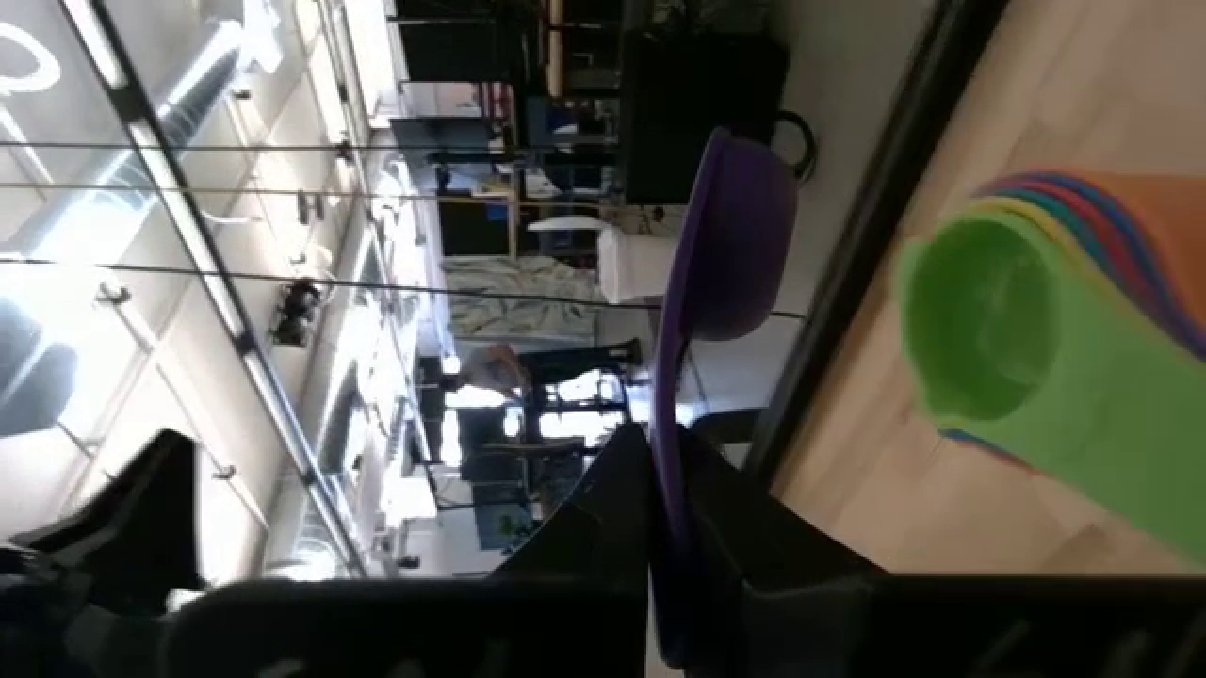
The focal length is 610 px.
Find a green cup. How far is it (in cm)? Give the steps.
Position in the image: (1052, 375)
Edges: (1025, 461), (1113, 288)
Apparent size = sqrt((1113 - 1025)**2 + (461 - 288)**2) = 194 px
True size ~ 4.7 cm
Depth = focal length * true size / apparent size = 610 * 4.7 / 194 = 14.8 cm
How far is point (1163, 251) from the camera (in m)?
0.137
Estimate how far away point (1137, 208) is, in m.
0.146
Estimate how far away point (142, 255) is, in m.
2.766
